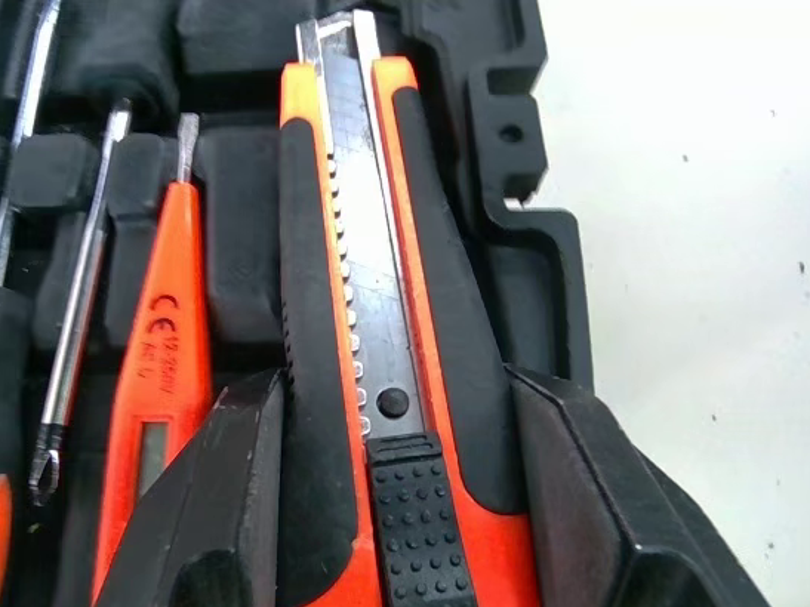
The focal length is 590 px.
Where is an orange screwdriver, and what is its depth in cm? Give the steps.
Pixel: (153, 372)
Edges: (125, 356), (211, 377)
Span in pixels = √((211 - 125)² + (377 - 356)²) = 89 px
Physical span ≈ 1.5 cm
Distance = focal length × physical span / span in pixels = 590 × 1.5 / 89 = 9.9 cm
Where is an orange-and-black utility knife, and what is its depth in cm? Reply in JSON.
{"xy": [356, 283], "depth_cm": 10.8}
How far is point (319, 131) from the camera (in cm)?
11.4
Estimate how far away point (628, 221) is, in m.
0.118
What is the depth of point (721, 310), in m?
0.114
